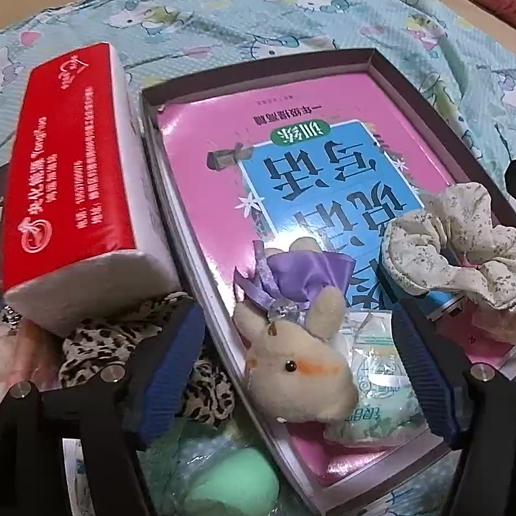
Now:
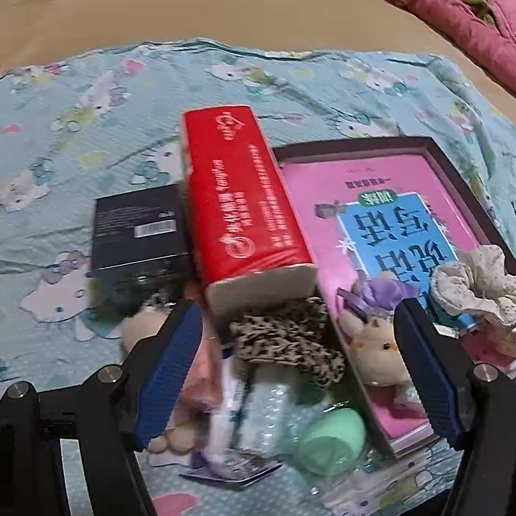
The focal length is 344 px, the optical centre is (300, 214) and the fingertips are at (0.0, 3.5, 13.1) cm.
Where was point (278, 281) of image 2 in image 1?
[92, 279]
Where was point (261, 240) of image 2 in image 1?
[63, 220]
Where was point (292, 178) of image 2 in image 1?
[171, 123]
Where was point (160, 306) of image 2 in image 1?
[5, 320]
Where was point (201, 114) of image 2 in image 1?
[47, 66]
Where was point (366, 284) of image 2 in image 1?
[264, 263]
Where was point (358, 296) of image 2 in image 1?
[255, 282]
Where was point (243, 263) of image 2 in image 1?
[38, 259]
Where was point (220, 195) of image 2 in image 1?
[32, 163]
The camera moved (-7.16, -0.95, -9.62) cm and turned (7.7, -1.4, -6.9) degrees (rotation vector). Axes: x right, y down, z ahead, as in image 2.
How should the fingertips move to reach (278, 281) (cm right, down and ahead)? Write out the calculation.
In image 1: (92, 279)
Lens distortion: too large to triangulate
Depth ~ 21.6 cm
Right of the camera = (x - centre x) * depth / focal length = (278 - 300) * 21.6 / 344 = -1.4 cm
Down from the camera = (y - centre y) * depth / focal length = (281 - 214) * 21.6 / 344 = 4.2 cm
Offset = (right, down, depth) - fingertips = (-1.4, 4.2, 21.6) - (0.0, 3.5, 13.1) = (-1.4, 0.7, 8.5) cm
Between the fingers? no
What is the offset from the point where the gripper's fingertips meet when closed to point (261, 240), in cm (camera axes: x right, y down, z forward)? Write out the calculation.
In image 1: (63, 220)
Lens distortion: too large to triangulate
Depth ~ 21.6 cm
Right of the camera = (x - centre x) * depth / focal length = (261 - 300) * 21.6 / 344 = -2.4 cm
Down from the camera = (y - centre y) * depth / focal length = (240 - 214) * 21.6 / 344 = 1.6 cm
Offset = (right, down, depth) - fingertips = (-2.4, 1.6, 21.6) - (0.0, 3.5, 13.1) = (-2.4, -1.9, 8.5) cm
Between the fingers? no
